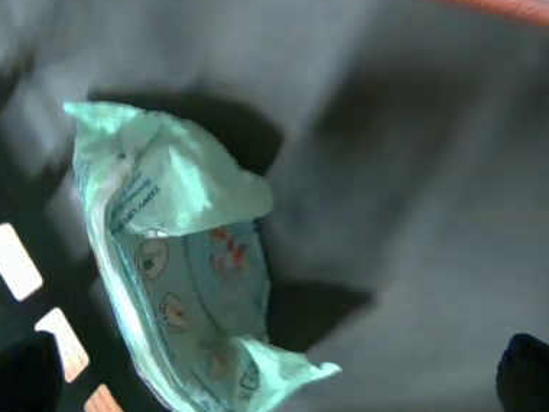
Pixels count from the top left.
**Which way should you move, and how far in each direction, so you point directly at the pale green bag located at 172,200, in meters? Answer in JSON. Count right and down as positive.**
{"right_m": -0.03, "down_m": -0.02}

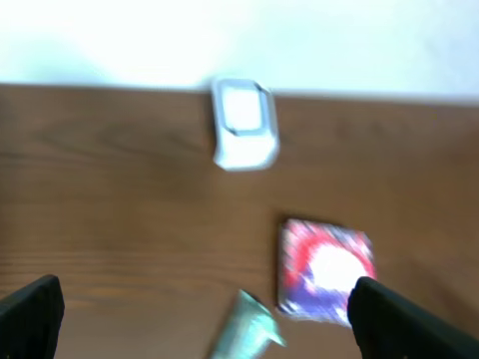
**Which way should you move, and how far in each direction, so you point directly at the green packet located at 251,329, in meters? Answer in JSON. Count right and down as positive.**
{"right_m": 0.06, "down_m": 0.26}

